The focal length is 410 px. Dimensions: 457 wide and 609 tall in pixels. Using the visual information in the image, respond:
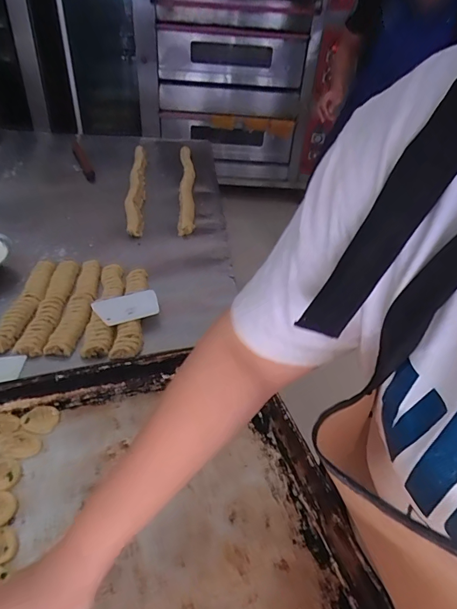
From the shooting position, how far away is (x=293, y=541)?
45.4 centimetres

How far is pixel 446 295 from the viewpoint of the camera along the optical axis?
0.700 ft

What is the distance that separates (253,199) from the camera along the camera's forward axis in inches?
106.80

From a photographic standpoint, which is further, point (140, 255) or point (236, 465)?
point (140, 255)

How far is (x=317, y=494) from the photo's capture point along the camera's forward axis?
471 millimetres

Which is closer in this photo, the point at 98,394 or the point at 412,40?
the point at 98,394

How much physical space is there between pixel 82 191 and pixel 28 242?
38.3 centimetres

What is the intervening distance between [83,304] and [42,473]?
417 mm

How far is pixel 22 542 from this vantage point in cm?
43.8

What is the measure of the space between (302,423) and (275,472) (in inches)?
3.13

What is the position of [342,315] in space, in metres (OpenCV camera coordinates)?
(0.074, 0.007, 0.262)

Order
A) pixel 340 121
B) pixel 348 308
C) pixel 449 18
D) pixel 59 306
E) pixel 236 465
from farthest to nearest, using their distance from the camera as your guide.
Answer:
pixel 340 121
pixel 449 18
pixel 59 306
pixel 236 465
pixel 348 308

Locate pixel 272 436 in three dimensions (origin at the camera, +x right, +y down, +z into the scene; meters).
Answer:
(0.060, 0.181, 0.557)

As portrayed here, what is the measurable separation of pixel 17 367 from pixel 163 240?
52.6cm

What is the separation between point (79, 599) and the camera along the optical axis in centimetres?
30.1

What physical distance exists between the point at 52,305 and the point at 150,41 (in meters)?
1.992

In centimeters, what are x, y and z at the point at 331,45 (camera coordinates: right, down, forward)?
(58.2, -146.7, 230.3)

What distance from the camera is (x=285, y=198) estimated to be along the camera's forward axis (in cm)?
273.5

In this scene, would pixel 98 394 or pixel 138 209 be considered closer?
pixel 98 394

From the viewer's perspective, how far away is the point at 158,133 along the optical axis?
8.488 ft

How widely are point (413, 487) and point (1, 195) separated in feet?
4.449

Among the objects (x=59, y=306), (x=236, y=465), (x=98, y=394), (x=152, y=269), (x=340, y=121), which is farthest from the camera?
(x=340, y=121)

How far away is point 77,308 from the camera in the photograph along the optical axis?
838mm
